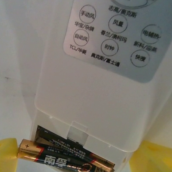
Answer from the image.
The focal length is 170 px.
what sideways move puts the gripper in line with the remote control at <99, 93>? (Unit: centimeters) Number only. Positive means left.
-1.0
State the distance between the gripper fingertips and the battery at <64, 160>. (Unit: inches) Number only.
0.3
